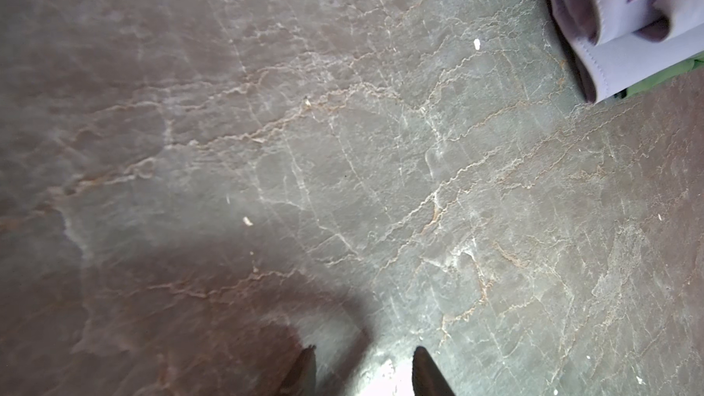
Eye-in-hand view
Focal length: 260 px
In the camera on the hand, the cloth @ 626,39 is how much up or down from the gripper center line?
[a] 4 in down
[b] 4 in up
[b] 4 in up
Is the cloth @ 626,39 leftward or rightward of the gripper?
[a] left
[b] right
[b] right
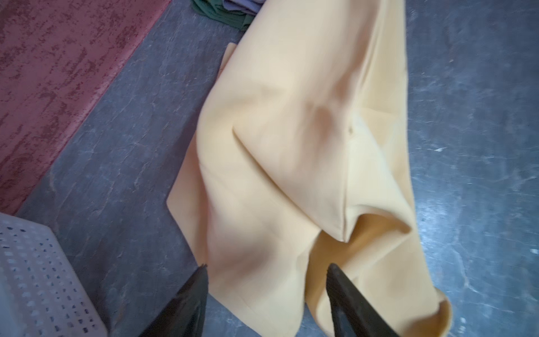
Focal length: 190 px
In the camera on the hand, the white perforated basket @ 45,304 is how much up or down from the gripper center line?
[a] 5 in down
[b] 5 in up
[a] 5 in down
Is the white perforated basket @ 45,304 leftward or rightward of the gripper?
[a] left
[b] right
[a] left
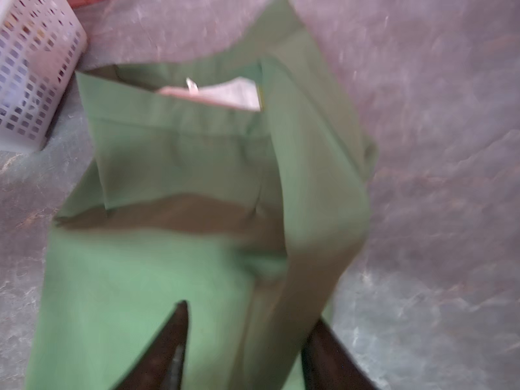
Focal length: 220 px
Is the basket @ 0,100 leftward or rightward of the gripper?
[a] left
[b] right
[a] left
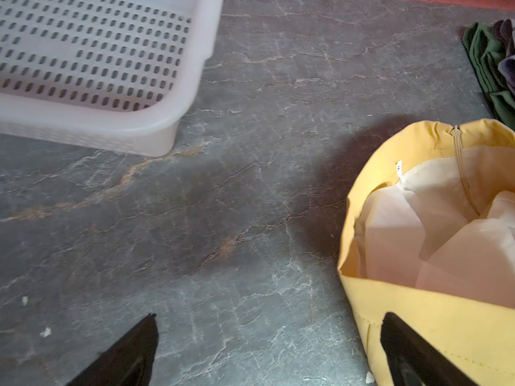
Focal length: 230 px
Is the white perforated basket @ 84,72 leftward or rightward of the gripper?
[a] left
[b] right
[a] left
